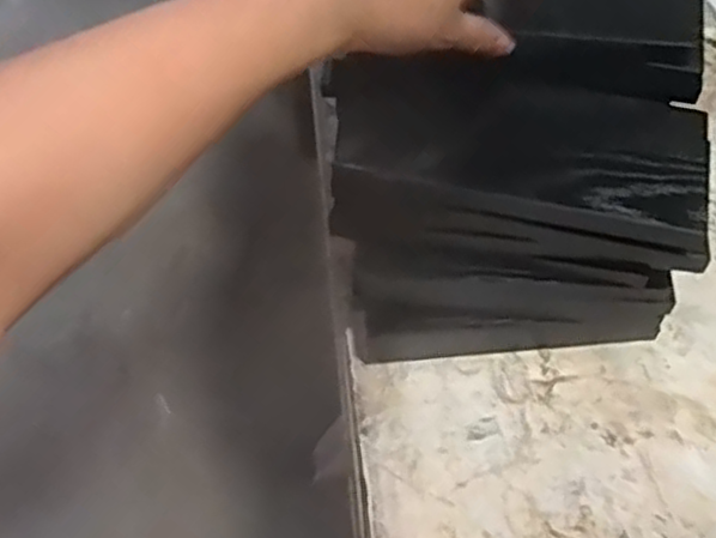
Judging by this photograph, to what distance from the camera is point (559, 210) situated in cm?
45.1

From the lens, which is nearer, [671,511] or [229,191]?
[671,511]

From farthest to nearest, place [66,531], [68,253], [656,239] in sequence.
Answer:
[66,531], [656,239], [68,253]

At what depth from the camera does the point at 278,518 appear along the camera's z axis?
1.536 metres

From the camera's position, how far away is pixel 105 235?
32.8 centimetres

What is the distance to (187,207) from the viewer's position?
1.744 meters

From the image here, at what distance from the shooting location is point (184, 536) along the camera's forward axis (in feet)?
5.089

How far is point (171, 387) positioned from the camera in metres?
1.660

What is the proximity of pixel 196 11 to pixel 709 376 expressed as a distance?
432mm

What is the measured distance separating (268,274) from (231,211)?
0.158m

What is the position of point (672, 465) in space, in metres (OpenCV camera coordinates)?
(0.214, 0.134, 0.532)

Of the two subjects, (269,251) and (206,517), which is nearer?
(206,517)

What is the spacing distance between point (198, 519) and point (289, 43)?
4.456 ft

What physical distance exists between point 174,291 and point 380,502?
4.138 ft

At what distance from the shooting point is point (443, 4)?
395mm

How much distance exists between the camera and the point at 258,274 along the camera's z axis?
5.657ft

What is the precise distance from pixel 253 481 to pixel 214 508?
0.270ft

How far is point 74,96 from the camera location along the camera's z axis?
0.316 metres

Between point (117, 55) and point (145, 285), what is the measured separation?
1437 mm

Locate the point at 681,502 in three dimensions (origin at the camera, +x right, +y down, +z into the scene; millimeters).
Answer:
(214, 155, 517)

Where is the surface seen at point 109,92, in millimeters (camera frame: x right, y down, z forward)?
(-92, -66, 317)

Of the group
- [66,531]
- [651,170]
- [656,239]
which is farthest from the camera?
[66,531]

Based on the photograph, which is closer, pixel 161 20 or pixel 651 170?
pixel 161 20
